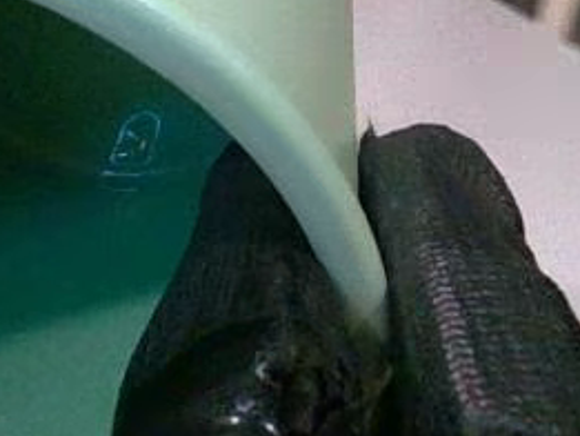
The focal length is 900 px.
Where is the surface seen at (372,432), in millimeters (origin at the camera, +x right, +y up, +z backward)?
(6, -15, -67)

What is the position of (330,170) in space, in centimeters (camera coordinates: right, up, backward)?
(0.3, 0.4, -6.6)

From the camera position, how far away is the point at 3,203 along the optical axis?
5.35 inches

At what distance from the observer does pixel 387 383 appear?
0.067 meters

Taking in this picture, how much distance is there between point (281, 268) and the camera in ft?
0.215

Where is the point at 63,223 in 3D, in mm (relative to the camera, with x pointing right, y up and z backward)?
(-34, -1, -135)

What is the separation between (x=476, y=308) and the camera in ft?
0.208

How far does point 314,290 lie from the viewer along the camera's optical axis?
0.215ft

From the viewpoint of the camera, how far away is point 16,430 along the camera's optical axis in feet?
0.351

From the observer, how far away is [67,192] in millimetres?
139

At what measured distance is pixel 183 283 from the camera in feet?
0.220

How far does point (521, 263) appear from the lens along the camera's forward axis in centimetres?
6.8
